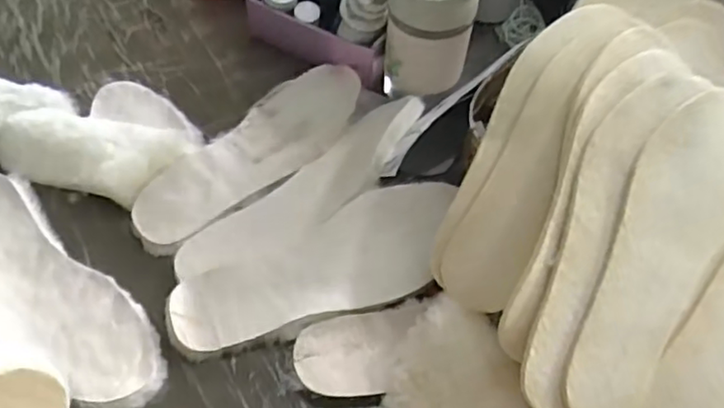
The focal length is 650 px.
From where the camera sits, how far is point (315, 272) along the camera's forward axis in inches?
21.92

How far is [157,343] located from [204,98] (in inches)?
11.09

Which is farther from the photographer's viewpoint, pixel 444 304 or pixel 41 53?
pixel 41 53

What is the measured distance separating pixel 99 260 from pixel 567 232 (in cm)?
40.4

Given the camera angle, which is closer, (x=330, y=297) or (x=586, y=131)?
(x=586, y=131)

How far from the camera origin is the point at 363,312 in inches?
21.48

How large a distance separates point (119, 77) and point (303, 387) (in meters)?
0.403

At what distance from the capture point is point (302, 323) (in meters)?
0.542

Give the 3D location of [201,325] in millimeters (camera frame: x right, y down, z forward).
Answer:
(-131, 99, 529)

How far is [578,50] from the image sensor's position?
1.681 ft

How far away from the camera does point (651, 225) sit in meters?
0.467

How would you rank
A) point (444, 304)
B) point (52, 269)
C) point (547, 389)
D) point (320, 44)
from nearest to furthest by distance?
point (547, 389)
point (444, 304)
point (52, 269)
point (320, 44)

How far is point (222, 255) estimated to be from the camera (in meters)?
0.565

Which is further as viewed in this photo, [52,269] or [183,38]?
[183,38]

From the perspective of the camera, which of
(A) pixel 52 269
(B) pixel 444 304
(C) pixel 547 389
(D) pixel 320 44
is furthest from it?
(D) pixel 320 44

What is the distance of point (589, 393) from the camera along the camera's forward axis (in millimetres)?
451

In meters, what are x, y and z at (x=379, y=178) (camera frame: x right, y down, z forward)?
(0.016, -0.023, 0.585)

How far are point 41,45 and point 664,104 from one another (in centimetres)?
63.8

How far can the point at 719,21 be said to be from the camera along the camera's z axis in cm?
57.4

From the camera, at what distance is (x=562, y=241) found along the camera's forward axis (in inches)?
18.14

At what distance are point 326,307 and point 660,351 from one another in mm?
252

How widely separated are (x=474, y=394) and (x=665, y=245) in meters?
0.174

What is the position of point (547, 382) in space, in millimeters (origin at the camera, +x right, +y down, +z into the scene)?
(124, 119, 444)
